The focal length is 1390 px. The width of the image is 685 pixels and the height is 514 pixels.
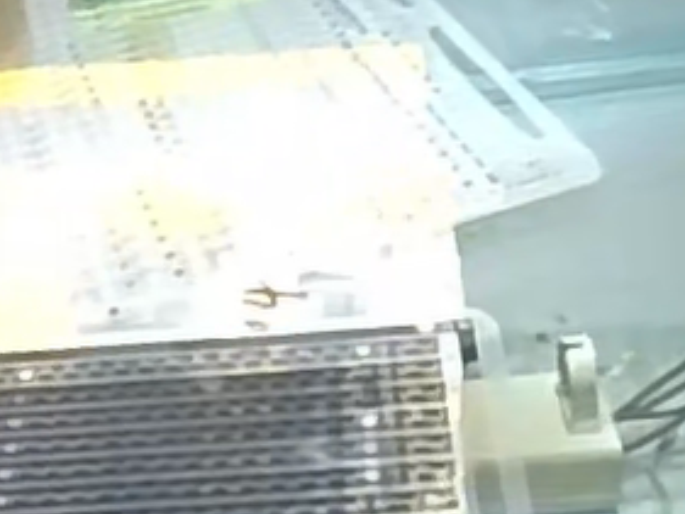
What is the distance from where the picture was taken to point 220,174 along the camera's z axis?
0.483 meters

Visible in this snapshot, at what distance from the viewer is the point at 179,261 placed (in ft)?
1.459

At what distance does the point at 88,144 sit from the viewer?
0.505 meters

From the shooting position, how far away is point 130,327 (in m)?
0.425

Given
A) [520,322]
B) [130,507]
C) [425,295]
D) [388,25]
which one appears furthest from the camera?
[520,322]

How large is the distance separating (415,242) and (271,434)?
88 millimetres

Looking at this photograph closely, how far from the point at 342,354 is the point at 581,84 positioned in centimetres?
44.5

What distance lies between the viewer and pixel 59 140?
508 mm

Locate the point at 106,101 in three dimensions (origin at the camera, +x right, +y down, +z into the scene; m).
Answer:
(-0.091, -0.060, 0.527)

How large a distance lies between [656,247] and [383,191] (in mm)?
276

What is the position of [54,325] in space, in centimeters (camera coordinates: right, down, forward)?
(-8.9, 2.1, 42.7)

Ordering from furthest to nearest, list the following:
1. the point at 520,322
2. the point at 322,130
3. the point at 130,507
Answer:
the point at 520,322 > the point at 322,130 > the point at 130,507

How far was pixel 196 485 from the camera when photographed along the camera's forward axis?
0.374 metres

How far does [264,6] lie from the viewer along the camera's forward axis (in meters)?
0.582

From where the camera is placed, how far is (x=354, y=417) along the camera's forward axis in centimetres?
39.0

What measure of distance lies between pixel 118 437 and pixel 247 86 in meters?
0.185

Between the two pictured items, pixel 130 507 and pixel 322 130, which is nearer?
pixel 130 507

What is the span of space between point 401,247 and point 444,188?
3.3 centimetres

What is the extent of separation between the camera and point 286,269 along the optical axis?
1.440ft

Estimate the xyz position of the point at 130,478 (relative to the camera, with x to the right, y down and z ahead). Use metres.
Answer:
(-0.057, 0.060, 0.377)

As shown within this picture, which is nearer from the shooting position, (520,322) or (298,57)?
(298,57)

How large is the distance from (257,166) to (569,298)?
0.806 ft

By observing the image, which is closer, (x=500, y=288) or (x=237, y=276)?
(x=237, y=276)
